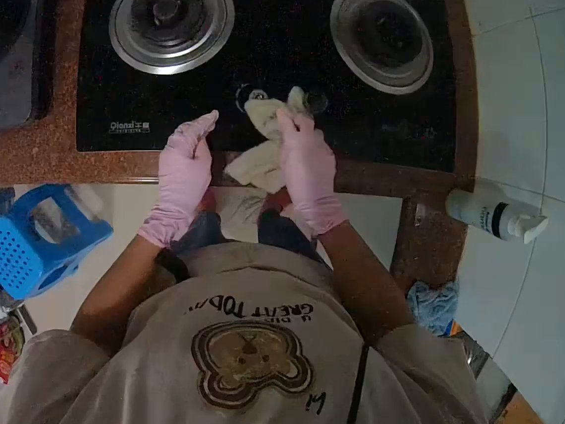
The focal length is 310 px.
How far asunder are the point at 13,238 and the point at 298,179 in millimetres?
1002

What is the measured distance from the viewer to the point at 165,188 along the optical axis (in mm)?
401

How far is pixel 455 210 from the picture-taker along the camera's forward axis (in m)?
0.630

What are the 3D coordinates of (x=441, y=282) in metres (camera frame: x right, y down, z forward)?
(0.387, 0.156, 0.642)

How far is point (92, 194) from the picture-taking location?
123.7 centimetres

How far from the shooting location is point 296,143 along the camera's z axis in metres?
0.473

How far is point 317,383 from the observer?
0.204m

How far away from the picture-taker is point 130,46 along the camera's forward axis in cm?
43.0

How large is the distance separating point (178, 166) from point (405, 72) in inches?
17.48

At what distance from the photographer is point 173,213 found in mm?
395

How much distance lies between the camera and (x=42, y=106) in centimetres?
43.6

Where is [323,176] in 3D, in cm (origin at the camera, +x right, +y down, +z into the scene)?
(6.4, -5.5, 47.3)

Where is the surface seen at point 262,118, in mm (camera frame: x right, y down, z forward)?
(-29, -152, 489)

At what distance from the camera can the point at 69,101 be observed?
1.467ft
